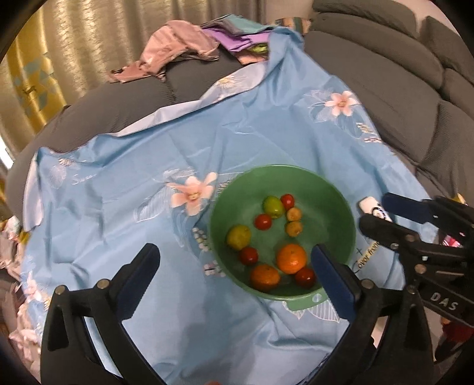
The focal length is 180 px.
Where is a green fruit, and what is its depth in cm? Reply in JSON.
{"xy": [237, 238], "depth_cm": 26.7}
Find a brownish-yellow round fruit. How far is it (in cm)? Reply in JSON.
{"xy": [293, 229], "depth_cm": 28.2}
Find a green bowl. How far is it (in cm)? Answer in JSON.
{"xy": [328, 221], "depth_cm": 27.6}
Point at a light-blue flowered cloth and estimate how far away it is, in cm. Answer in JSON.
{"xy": [135, 186], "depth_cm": 37.7}
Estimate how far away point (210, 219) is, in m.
0.24
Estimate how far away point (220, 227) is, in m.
0.26
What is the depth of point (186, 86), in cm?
49.5
